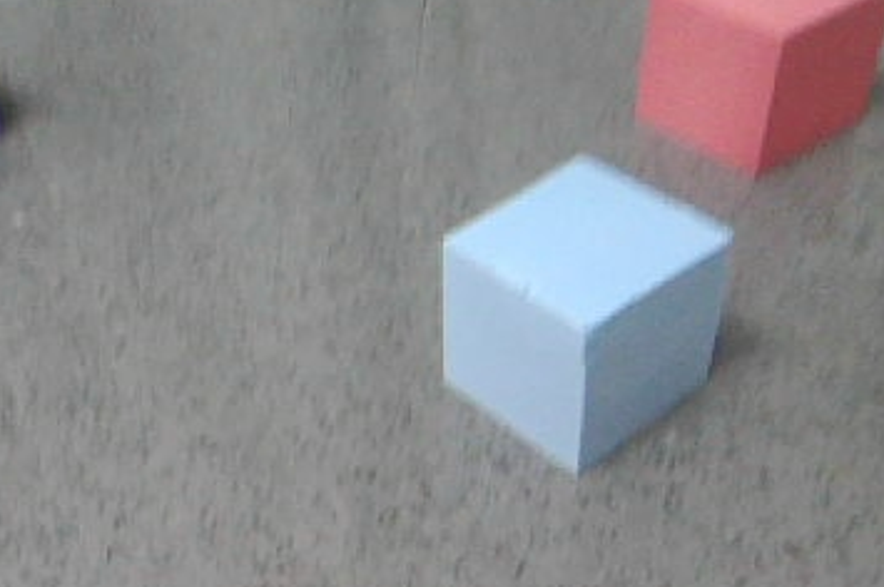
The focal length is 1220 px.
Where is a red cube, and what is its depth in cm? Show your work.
Pixel: (763, 31)
Endpoints: (647, 24), (872, 79)
Apparent span = √((872 - 647)² + (79 - 24)²) = 232 px
Physical span ≈ 8.6 cm
Distance from the camera = focal length · physical span / apparent span = 1220 · 8.6 / 232 = 45.2 cm
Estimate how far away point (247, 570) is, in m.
0.364
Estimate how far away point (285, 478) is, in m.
0.388
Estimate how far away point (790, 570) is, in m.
0.343
